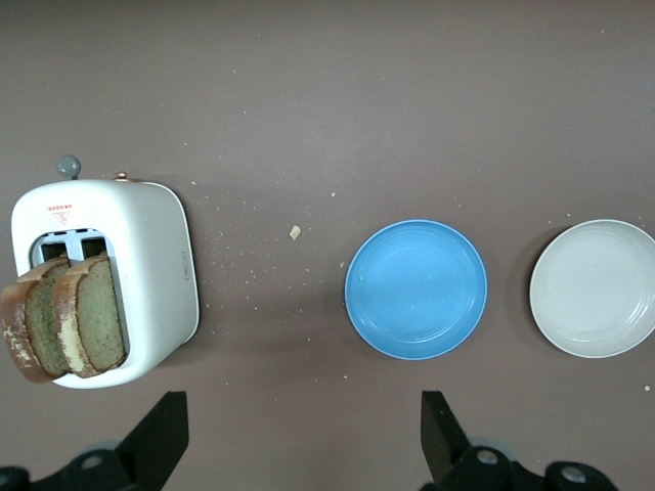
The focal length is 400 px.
- Along the gripper's pointing direction, how far is the fingertip plane from the slice at <28, 317>, in cm? Leave out the unit.
= 17.8
- I'm trying to aim at the white toaster at <124, 217> — tell me the sideways and up/down shift. I need it in cm. Leave out the unit. Use signs: + is left and up.
= 20.1, 7.4
- Check: the blue plate at <417, 276> lies to the left of the end effector?
= No
- How far does the arm still need to advance before the fingertips are even with the blue plate at <417, 276>, in cm? Leave out the unit.
= 39.9
- side-to-side offset of the slice at <28, 317> from fingertips
I need it in cm. Leave out the unit. Count left as positive.
= 25.4
- Would the hand remain short of the white toaster at <124, 217> following a 50 centimetres forward move along its axis?
= No
